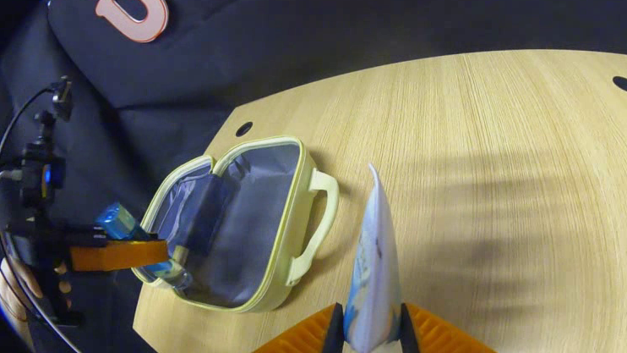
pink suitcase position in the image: Not in view
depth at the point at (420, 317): 11.0 cm
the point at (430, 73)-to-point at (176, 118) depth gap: 29.3 cm
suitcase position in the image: (241, 234)
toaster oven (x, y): Not found
